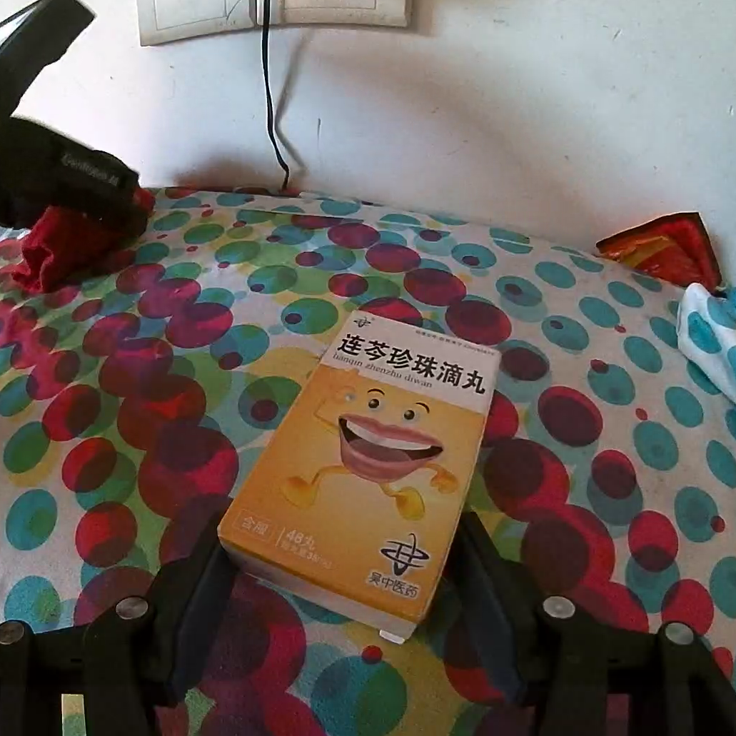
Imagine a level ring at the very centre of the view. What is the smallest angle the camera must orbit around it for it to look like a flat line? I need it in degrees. Around 47 degrees.
